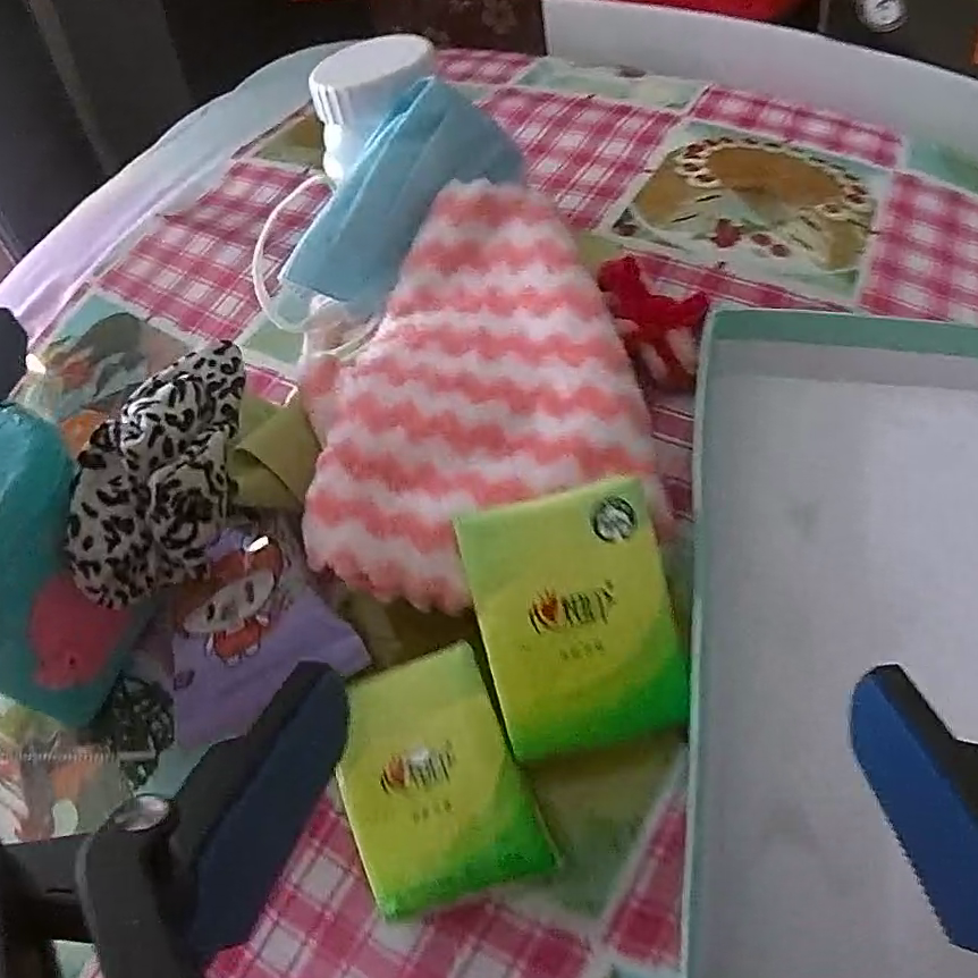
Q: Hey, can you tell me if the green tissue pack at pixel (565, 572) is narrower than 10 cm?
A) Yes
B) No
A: A
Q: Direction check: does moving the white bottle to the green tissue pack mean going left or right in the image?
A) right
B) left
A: A
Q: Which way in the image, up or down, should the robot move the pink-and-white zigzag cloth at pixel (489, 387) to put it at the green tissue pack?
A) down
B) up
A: A
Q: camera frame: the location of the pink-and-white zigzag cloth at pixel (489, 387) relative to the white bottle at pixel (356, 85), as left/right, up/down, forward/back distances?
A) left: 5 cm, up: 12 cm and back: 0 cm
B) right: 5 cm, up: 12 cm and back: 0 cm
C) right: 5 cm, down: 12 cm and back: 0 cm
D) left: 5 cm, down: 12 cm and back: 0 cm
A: C
